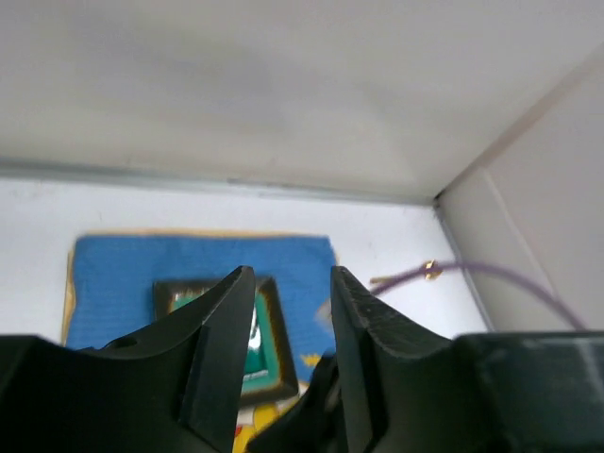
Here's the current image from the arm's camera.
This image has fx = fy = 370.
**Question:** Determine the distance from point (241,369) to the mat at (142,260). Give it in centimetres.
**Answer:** 51.2

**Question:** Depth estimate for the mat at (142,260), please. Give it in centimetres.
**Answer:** 57.9

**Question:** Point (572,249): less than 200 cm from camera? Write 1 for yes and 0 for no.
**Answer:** 1

